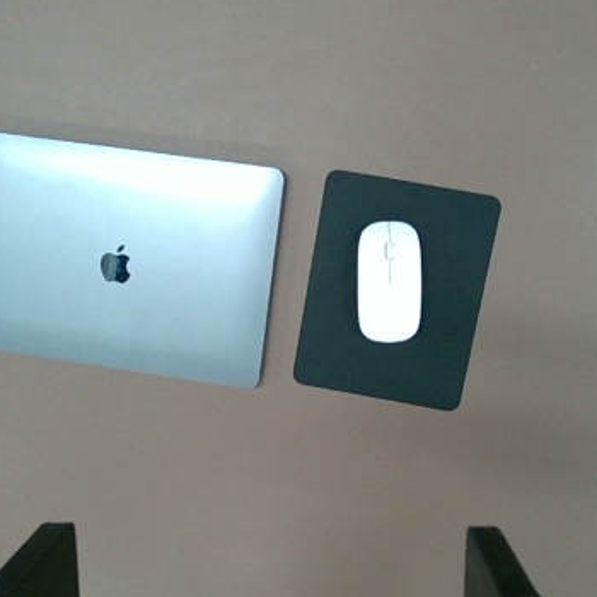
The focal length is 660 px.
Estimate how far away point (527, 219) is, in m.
0.614
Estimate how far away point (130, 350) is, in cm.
64.8
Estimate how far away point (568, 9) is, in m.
0.585
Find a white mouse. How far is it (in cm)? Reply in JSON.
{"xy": [388, 256], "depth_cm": 60.1}
